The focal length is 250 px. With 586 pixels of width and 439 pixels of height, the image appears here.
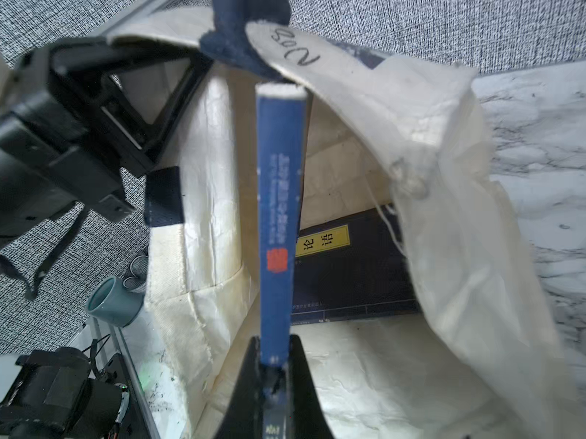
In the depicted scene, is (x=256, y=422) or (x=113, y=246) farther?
(x=113, y=246)

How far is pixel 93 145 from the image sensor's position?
118 mm

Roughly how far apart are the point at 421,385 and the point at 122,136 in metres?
0.308

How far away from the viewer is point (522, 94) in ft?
1.327

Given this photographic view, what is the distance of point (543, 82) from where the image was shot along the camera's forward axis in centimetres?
39.9

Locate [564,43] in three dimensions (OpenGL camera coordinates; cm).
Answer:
(39.8, 24.2, -38.9)

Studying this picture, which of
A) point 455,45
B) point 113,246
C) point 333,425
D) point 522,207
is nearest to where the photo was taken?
point 333,425

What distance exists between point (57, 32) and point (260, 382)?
73.8cm

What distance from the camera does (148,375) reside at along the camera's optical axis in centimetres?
39.3

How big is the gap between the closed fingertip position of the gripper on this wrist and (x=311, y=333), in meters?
0.238

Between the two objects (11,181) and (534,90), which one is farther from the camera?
(534,90)

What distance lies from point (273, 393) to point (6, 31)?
741 millimetres

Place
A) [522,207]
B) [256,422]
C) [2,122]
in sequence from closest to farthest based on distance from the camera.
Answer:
[256,422], [2,122], [522,207]

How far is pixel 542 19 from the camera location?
0.384m

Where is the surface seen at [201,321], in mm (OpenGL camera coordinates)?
(-70, -72, -183)

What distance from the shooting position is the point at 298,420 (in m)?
0.062

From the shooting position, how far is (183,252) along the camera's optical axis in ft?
0.547

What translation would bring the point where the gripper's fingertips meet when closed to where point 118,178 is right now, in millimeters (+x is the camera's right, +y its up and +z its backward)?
(-89, 70, -31)

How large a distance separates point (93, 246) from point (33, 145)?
604 mm

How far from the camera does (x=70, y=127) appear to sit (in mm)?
105

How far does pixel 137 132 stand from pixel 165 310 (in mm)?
111

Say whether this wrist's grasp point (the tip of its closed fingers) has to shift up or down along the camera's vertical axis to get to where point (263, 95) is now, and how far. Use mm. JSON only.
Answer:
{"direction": "up", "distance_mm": 71}

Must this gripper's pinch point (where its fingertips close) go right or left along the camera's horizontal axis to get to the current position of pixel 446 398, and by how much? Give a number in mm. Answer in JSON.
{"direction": "right", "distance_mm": 140}

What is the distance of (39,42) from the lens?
0.450 metres

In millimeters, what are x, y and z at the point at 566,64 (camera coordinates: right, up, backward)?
(414, 220, -402)

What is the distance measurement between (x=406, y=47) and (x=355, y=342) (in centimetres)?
52.5
